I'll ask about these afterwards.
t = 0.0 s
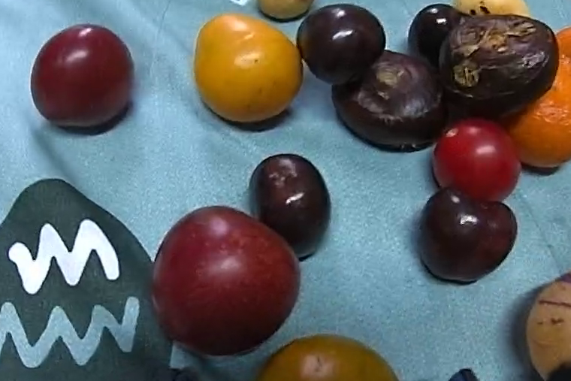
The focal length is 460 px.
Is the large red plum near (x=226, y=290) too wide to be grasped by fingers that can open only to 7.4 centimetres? nope
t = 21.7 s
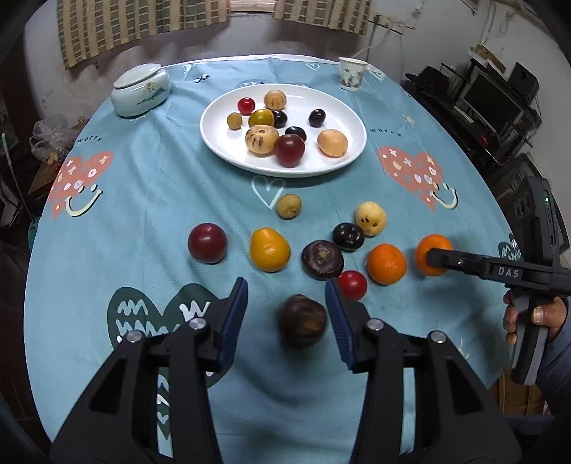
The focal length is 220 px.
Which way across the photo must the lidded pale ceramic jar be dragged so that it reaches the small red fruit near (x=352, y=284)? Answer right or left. right
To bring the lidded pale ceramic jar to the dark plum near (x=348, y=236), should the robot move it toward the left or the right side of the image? right
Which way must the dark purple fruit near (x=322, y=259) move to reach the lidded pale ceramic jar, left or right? left
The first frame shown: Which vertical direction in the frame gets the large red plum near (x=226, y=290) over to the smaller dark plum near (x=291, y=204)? up
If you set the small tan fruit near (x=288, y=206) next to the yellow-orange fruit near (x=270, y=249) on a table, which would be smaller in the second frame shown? small tan fruit
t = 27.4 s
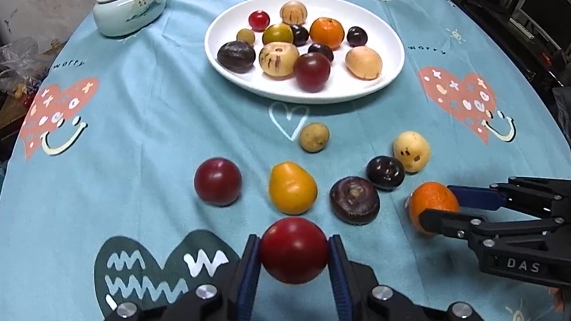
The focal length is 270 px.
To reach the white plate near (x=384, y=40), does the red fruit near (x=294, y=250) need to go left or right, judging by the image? right
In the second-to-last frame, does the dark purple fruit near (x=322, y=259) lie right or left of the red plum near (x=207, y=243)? right
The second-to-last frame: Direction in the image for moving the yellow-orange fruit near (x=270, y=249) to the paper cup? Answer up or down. up
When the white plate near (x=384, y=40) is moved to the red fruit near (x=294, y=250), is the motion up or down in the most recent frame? down
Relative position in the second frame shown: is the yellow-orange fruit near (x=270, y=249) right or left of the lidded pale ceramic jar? right
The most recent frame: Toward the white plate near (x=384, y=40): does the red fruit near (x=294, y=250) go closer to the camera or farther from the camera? farther
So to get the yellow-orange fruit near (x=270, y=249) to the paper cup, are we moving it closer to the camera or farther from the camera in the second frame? farther
